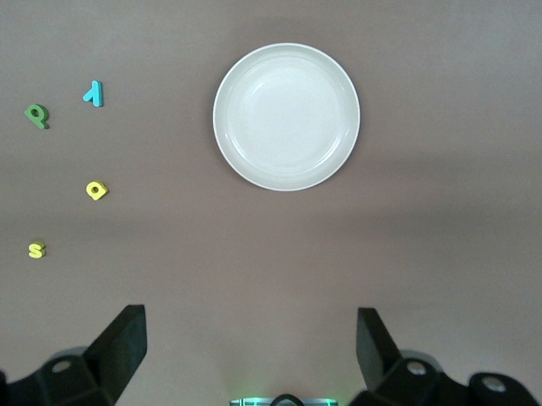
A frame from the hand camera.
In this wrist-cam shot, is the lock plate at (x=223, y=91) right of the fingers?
I'd need a view that shows the lock plate, and this one doesn't.
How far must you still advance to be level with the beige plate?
~35.7 cm
